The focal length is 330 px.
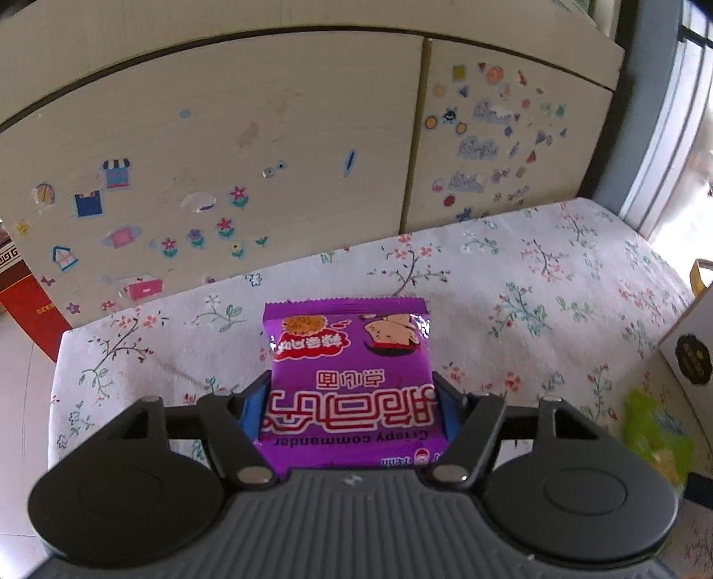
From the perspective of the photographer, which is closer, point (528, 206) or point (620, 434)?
point (620, 434)

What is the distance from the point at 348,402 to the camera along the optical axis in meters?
0.117

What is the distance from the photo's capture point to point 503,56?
16.2 cm

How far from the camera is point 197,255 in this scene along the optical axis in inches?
7.31

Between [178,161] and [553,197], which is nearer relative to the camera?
[178,161]

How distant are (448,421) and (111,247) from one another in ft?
0.632

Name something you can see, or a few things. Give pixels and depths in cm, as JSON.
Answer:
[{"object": "floral-covered counter", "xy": [535, 290], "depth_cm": 20.5}, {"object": "purple snack packet", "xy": [348, 379], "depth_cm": 12.3}]

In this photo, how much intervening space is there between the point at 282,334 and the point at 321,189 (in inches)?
3.85

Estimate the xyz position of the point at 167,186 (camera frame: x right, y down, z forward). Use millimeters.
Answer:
(-97, -59, 147)

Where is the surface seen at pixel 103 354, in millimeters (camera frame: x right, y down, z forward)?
(-152, 34, 159)

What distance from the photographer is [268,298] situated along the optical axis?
19.8 centimetres

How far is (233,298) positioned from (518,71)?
0.832 feet

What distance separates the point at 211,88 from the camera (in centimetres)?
12.3

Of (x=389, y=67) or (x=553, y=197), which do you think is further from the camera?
(x=553, y=197)

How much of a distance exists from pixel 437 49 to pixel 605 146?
0.337m

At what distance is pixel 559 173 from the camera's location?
277 mm

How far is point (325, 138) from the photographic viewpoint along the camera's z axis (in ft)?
0.552

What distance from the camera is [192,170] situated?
0.486 feet
